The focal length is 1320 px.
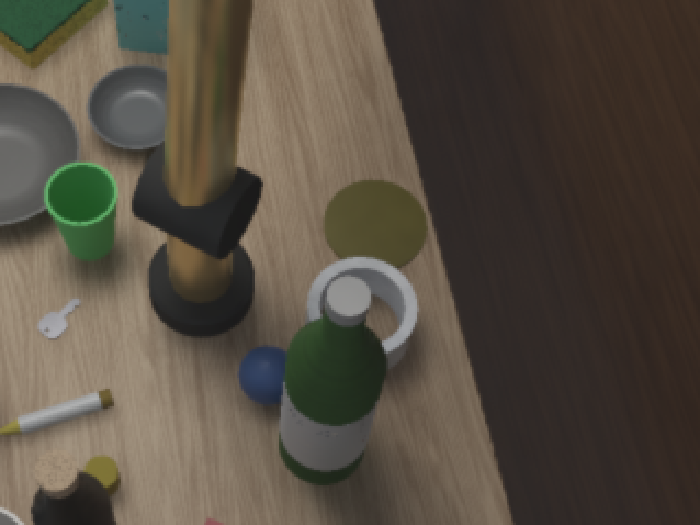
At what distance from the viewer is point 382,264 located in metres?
1.193

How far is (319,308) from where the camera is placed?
3.831 feet

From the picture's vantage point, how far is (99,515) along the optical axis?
96.2 centimetres

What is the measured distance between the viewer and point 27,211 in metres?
1.224

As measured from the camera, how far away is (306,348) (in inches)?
38.03
